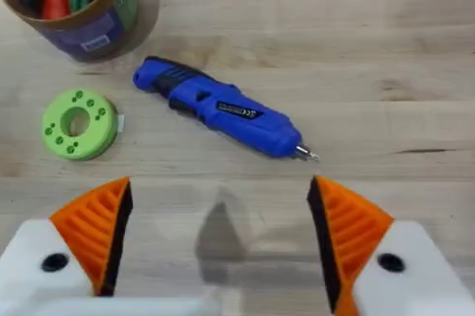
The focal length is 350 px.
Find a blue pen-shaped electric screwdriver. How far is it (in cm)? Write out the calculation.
Pixel: (211, 99)
Endpoints: (220, 129), (239, 89)
Apparent size = sqrt((239 - 220)**2 + (129 - 89)**2) = 44 px
Physical size ~ 4.9 cm
Depth = focal length * physical size / apparent size = 350 * 4.9 / 44 = 39.0 cm
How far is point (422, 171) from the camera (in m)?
0.38
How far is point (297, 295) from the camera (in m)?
0.37
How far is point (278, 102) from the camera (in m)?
0.41
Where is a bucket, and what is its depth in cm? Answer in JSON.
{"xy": [87, 34], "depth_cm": 38.9}
